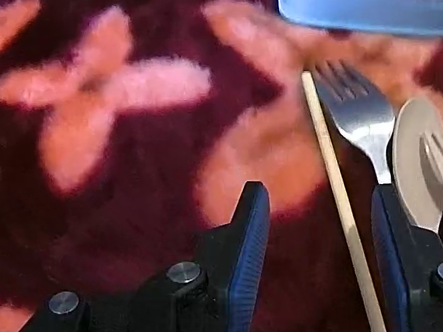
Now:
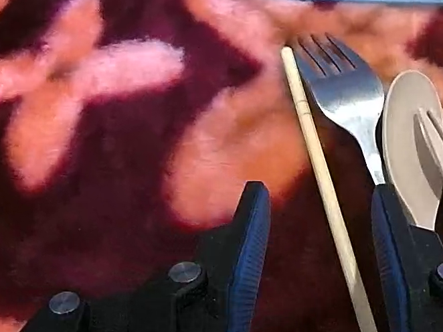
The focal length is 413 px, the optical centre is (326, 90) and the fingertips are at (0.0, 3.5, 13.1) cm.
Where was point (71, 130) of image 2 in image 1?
[103, 139]
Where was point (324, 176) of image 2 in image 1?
[340, 190]
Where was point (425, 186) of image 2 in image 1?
[429, 200]
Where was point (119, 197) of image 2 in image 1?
[150, 204]
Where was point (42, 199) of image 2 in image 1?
[75, 203]
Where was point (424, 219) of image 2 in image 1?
[426, 223]
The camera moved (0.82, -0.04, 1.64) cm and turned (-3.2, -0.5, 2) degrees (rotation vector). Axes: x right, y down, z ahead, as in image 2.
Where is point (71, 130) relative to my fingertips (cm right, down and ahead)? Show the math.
Match in image 1: (103, 139)
Lens distortion: too large to triangulate
Depth ≈ 13.2 cm
Right of the camera ≈ -9.5 cm
Down from the camera ≈ 1.5 cm
Offset = (right, down, depth) - fingertips = (-9.5, 1.5, 13.2) - (0.0, 3.5, 13.1) = (-9.5, -2.0, 0.1) cm
If I closed now, would that point be between the fingertips? no
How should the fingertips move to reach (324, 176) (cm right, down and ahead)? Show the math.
Match in image 1: (340, 190)
Lens distortion: small
Without the rotation = (340, 190) rotated by (3.2, 0.5, -2) degrees = (346, 165)
Shift in x = 346 - 324 = 22 px
Pixels from centre = 346 - 326 = 20 px
Depth = (focal length * move right - pixels from centre * move ahead) / shift = (413 * 0.82 - 20 * 1.64) / 22 = (338.66 - 32.8) / 22 = 305.86 / 22 = 13.9 cm
Right of the camera = (x - centre x) * depth / focal length = (324 - 326) * 13.9 / 413 = -0.1 cm
Down from the camera = (y - centre y) * depth / focal length = (176 - 90) * 13.9 / 413 = 2.9 cm
Offset = (right, down, depth) - fingertips = (-0.1, 2.9, 13.9) - (0.0, 3.5, 13.1) = (-0.1, -0.6, 0.8) cm
If I closed now, would that point be between the fingertips? maybe
